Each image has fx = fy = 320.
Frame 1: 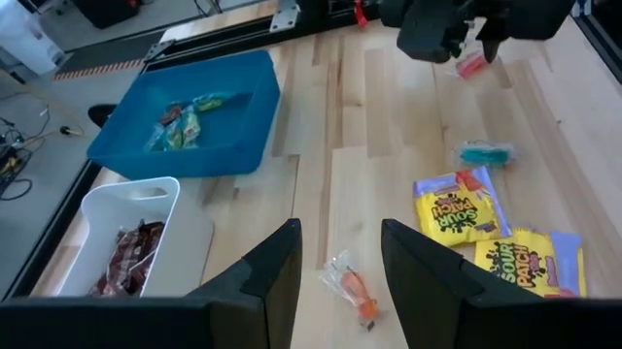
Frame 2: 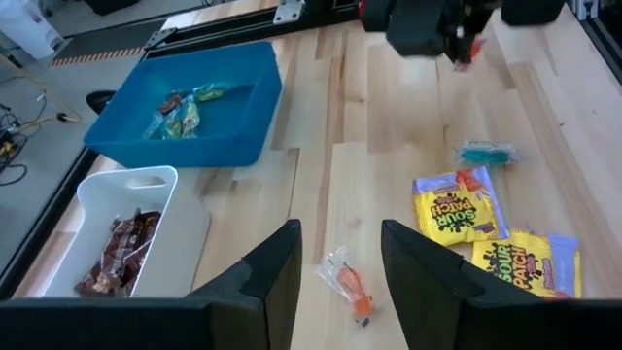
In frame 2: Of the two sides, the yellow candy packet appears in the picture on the right.
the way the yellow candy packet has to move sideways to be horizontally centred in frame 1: left.
